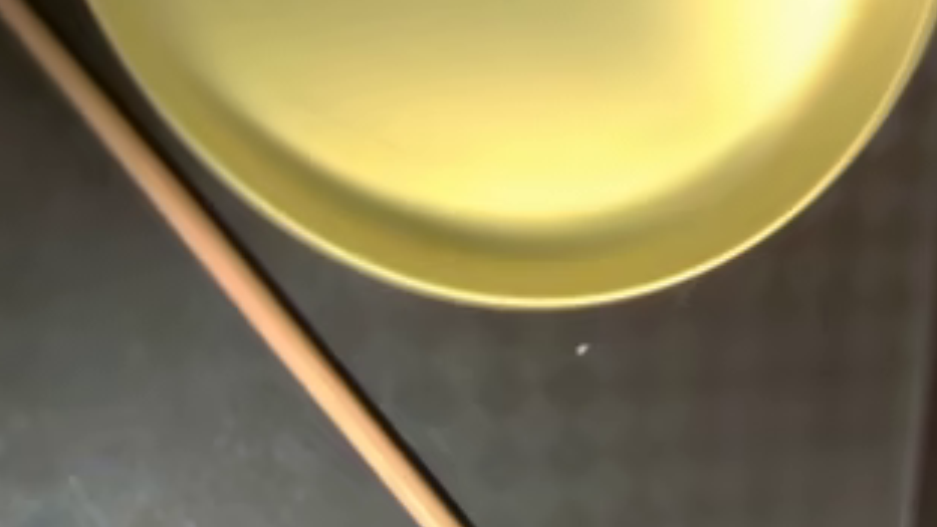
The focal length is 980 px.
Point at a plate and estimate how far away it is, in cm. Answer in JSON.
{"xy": [525, 49], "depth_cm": 20.8}
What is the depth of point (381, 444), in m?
0.217
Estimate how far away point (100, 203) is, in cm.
18.9
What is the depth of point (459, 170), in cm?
21.0
